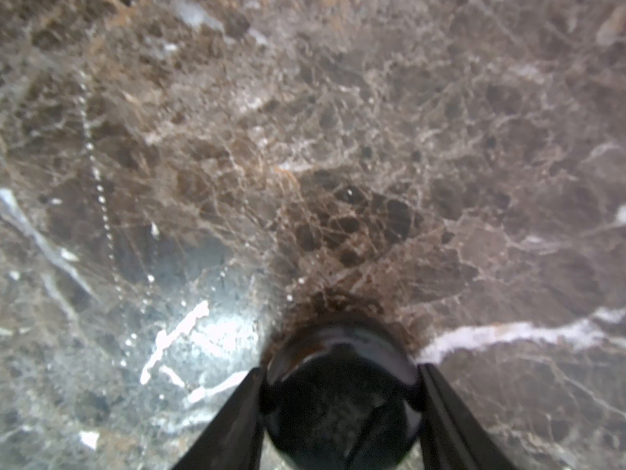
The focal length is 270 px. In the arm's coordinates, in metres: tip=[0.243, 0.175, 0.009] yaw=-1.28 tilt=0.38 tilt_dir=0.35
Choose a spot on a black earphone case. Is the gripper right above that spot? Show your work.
Black earphone case: pixel (341, 387)
Where the gripper would land: (339, 382)
Offset right in the picture ≈ 0.001 m
Offset up in the picture ≈ 0.009 m
Picture right, in the arm's axes = (cos(yaw), sin(yaw)) = (cos(-1.28), sin(-1.28)) = (0.287, -0.958)
Picture up, in the arm's axes = (-sin(yaw), cos(yaw)) = (0.958, 0.287)
Move = offset right * picture right + offset up * picture up = 0.001 * (0.287, -0.958) + 0.009 * (0.958, 0.287) = (0.009, 0.002) m
Target = tip + move = (0.243, 0.175) + (0.009, 0.002) = (0.252, 0.177) m
Distance to move = sqrt(0.009^2 + 0.002^2) = 0.009 m
Lined up (within 0.02 m)? 0.009 < 0.02, so yes
